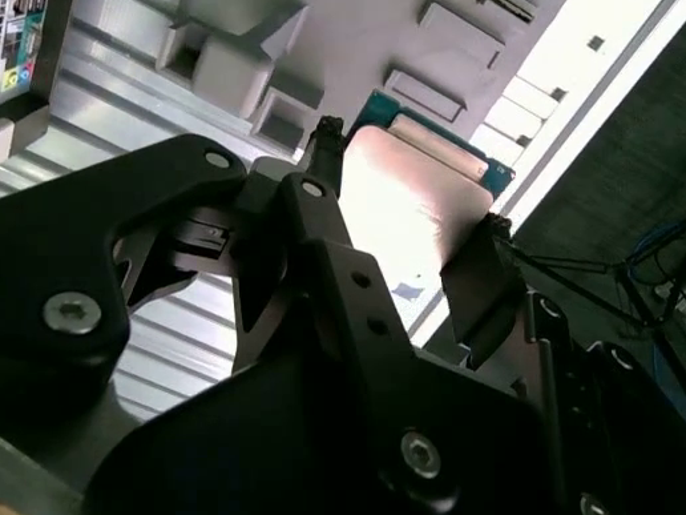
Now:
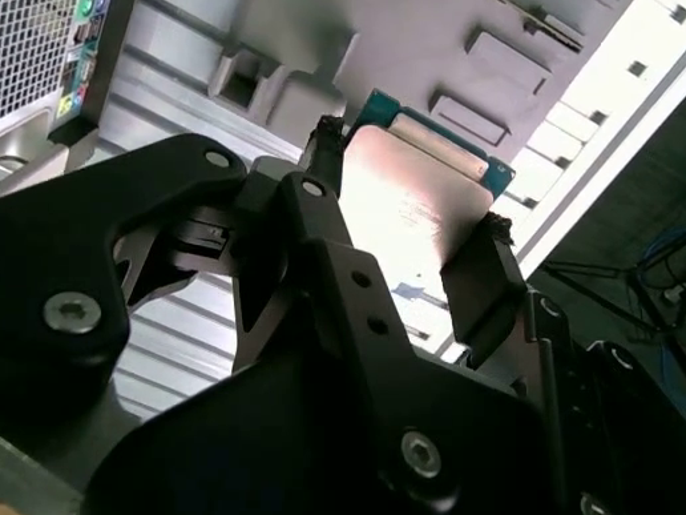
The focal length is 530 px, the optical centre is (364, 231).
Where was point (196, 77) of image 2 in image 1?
[146, 52]
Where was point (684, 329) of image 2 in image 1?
[671, 323]
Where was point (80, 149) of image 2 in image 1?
[29, 126]
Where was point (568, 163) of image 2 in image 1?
[528, 141]
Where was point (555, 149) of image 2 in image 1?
[514, 127]
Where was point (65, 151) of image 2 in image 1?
[10, 125]
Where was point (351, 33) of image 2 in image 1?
[301, 6]
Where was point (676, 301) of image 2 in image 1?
[666, 297]
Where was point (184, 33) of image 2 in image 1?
[132, 7]
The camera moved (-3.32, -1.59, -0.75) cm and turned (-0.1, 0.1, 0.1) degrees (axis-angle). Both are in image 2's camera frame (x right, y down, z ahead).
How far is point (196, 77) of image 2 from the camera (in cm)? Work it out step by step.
Match in image 1: (146, 52)
Lens distortion: small
Without the rotation = (146, 52) rotated by (0.1, -0.1, -0.1) degrees = (144, 51)
Disparity in x = 144 - 196 = -52 px
Pixels from centre = 144 - 364 = -220 px
Depth = (focal length · move right - pixels from centre · move ahead) / disparity = (530 · (-3.32) - (-220) · (-0.75)) / (-52) = (-1759.6 - 165) / (-52) = -1924.6 / (-52) = 37.0 cm
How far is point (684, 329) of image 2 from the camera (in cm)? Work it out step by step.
Match in image 1: (671, 323)
Lens distortion: small
Without the rotation = (671, 323) rotated by (0.1, -0.1, -0.1) degrees = (670, 321)
Disparity in x = 670 - 684 = -14 px
Pixels from centre = 670 - 364 = 306 px
Depth = (focal length · move right - pixels from centre · move ahead) / disparity = (530 · (-3.32) - 306 · (-0.75)) / (-14) = (-1759.6 - (-229.5)) / (-14) = -1530.1 / (-14) = 109.3 cm
